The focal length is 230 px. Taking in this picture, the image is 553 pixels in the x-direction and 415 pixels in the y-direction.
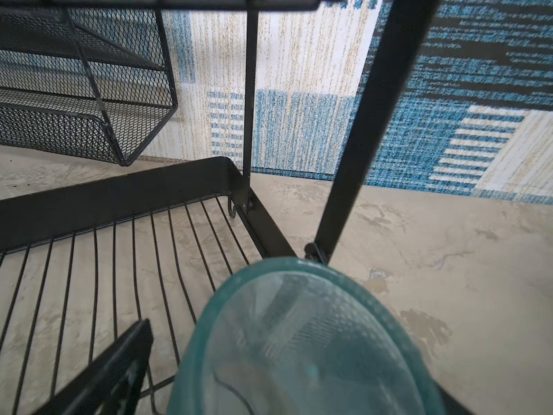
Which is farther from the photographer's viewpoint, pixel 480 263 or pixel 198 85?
pixel 198 85

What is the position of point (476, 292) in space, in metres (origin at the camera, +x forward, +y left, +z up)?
(0.230, -0.178, -0.071)

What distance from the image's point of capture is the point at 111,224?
226mm

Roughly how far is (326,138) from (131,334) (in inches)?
12.94

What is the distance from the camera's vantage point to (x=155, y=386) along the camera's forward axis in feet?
0.47

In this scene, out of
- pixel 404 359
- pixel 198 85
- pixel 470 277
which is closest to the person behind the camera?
pixel 404 359

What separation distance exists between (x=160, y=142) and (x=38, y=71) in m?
0.17

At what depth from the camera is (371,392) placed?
0.07m

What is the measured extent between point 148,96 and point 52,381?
11.11 inches

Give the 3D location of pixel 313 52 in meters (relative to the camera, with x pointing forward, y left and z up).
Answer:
(0.288, -0.044, 0.180)

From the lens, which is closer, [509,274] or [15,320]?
[15,320]

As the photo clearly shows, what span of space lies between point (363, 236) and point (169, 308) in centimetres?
20.2

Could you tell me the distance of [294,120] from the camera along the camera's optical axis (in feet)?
1.11

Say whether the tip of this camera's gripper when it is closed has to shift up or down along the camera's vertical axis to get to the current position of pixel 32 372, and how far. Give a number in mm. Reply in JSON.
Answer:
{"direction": "down", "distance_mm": 53}

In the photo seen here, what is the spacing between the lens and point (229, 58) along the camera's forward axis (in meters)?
0.30

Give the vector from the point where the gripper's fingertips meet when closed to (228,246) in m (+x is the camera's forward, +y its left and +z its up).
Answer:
(0.134, 0.039, 0.012)

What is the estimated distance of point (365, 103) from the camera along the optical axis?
0.09 m

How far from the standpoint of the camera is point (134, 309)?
0.576ft

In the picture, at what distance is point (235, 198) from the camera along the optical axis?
0.26 meters

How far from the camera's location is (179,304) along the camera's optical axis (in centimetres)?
18.3

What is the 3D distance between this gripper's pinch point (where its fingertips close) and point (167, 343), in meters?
0.11

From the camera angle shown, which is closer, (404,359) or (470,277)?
(404,359)

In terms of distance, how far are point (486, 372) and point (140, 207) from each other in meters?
0.32

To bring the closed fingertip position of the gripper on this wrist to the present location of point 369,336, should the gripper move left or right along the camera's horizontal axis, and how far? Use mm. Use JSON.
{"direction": "right", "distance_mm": 41}

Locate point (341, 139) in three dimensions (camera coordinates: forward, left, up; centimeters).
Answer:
(34.8, -9.3, 9.4)

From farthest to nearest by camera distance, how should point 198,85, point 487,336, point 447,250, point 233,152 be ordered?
point 233,152
point 198,85
point 447,250
point 487,336

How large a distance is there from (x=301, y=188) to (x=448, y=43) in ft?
0.72
